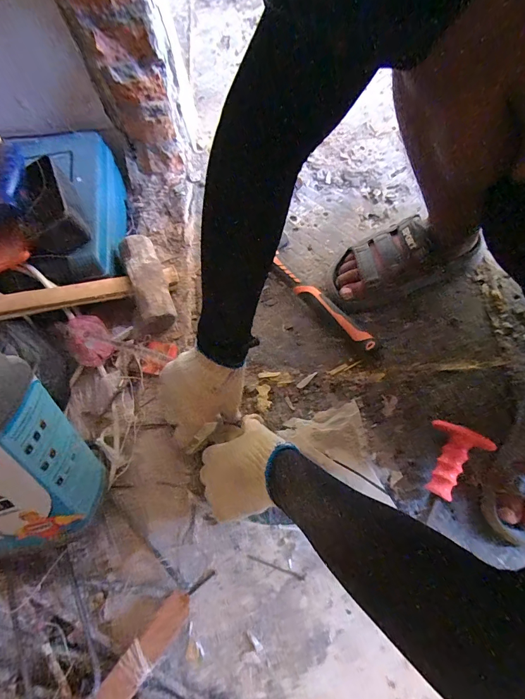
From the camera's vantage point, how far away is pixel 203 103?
82.6cm

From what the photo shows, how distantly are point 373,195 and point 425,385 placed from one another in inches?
15.19

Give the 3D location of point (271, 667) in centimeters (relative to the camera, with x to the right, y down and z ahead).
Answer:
(1.1, 40.1, 44.6)

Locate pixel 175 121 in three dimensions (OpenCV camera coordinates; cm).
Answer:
(-16.3, -43.0, 68.4)

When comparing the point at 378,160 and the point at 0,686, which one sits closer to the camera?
the point at 0,686

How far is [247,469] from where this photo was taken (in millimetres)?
426

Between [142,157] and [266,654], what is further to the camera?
[142,157]

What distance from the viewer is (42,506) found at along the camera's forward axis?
0.41 meters

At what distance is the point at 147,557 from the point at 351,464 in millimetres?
318

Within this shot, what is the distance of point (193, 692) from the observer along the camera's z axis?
0.44 meters

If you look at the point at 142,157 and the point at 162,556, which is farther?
the point at 142,157

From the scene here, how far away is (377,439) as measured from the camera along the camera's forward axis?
0.54 m

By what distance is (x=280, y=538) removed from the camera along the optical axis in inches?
19.44

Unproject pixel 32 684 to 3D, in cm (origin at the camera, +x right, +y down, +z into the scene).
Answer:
(-29.8, 43.5, 46.3)

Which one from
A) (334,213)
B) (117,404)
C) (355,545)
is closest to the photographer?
(355,545)

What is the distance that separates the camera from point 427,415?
543mm

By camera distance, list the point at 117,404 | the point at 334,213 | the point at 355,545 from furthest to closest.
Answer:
1. the point at 334,213
2. the point at 117,404
3. the point at 355,545

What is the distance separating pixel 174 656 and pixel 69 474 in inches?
10.69

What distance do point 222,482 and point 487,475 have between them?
365 mm

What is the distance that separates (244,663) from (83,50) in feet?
2.95

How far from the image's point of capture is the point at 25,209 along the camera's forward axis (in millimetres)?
555

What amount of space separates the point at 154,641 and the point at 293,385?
14.81 inches

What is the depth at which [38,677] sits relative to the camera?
1.531ft
